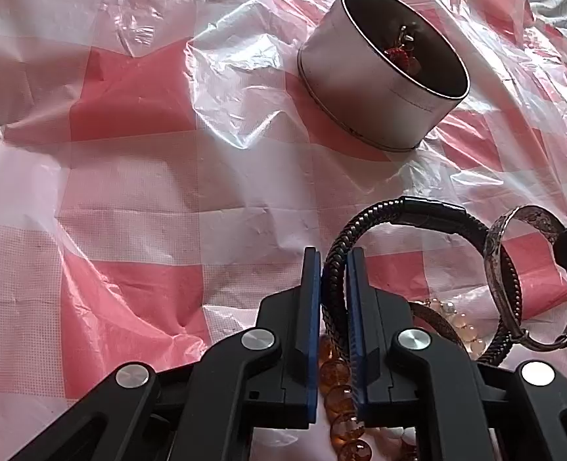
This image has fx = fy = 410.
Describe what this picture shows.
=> A dark two-fingered gripper reaches toward a black braided loop lying among bracelets and beads on a shiny checked sheet, with a round metal tin nearby.
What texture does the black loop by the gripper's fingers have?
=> It has a braided, rope-like texture with a smoother section at the top.
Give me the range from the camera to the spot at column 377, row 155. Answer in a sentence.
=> The depth is 21.6 cm.
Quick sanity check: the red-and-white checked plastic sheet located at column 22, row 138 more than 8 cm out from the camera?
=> Yes
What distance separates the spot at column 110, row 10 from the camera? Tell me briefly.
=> About 16.9 cm from the camera.
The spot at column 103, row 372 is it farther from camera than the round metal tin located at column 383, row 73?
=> No
